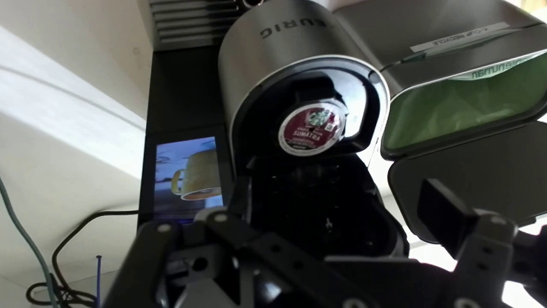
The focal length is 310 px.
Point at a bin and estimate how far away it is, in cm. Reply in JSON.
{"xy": [461, 56], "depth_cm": 34.7}
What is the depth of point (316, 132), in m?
0.229
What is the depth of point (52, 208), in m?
0.643
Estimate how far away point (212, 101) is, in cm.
34.7
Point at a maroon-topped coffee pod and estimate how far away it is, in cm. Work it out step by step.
Location: (314, 128)
Opposite edges: (278, 139), (345, 119)
Size in the image = sqrt((345 - 278)^2 + (139 - 119)^2) = 70 px
Physical size: about 5.1 cm
Distance = focal length * physical size / size in the image = 310 * 5.1 / 70 = 22.6 cm
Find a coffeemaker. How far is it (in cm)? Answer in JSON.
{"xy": [277, 42], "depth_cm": 20.3}
